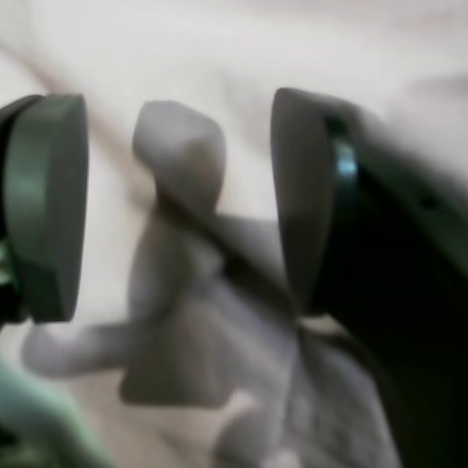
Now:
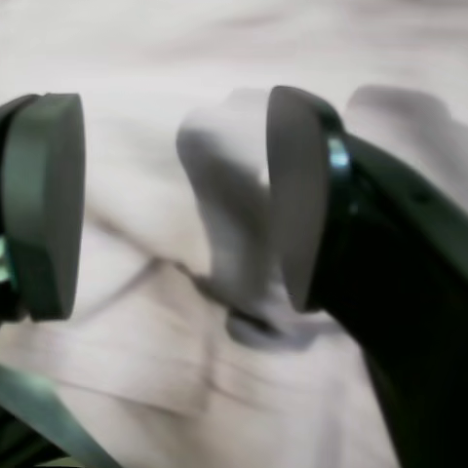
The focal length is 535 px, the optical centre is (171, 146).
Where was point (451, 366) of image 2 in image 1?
on the gripper
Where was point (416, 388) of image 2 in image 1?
on the gripper
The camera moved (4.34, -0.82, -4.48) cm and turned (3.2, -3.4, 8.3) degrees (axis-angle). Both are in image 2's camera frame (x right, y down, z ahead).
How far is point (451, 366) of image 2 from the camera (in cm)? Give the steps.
In image 1: it moves with the camera, so can't triangulate
Depth by eye ≈ 6.6 cm
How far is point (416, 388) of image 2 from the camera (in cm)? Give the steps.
In image 1: it moves with the camera, so can't triangulate
Depth by eye ≈ 7.3 cm
